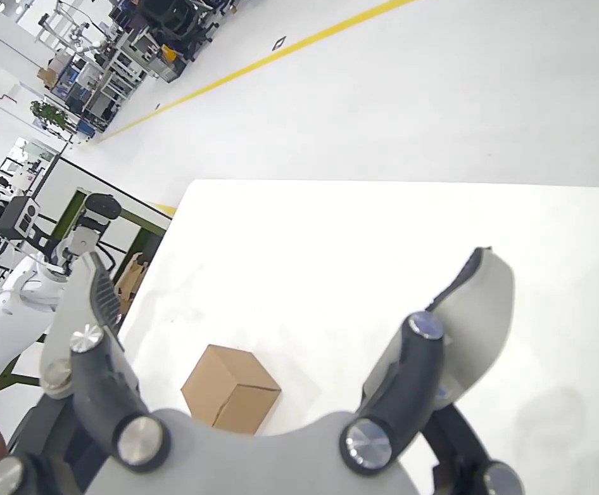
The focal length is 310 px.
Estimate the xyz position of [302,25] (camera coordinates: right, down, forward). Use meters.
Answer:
(0.033, -1.773, 2.264)

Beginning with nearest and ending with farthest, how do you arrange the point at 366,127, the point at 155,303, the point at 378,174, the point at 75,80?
the point at 155,303 → the point at 378,174 → the point at 366,127 → the point at 75,80

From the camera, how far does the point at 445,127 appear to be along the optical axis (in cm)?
115.9

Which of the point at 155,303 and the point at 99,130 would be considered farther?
the point at 99,130

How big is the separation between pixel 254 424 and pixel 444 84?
1.41m

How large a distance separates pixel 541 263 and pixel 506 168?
33.05 inches

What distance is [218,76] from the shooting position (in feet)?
9.41

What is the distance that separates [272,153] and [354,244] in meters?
1.51

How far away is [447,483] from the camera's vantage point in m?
0.08

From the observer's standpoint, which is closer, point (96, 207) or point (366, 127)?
point (96, 207)

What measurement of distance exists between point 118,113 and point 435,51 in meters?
5.33

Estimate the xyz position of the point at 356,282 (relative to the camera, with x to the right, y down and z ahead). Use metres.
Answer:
(0.073, 0.045, 0.408)

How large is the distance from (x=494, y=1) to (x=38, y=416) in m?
1.87

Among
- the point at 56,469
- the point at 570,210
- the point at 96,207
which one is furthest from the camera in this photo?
the point at 96,207

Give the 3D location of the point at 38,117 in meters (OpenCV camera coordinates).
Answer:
(-4.690, -2.334, 4.668)

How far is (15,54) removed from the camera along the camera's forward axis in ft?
13.21

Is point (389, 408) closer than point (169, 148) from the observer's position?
Yes

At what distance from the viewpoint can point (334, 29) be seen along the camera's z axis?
1947 mm

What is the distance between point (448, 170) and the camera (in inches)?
42.70

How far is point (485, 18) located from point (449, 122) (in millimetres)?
559

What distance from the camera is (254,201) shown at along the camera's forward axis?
2.007 feet

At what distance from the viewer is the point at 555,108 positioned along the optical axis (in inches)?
36.91

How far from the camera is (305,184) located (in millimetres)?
540
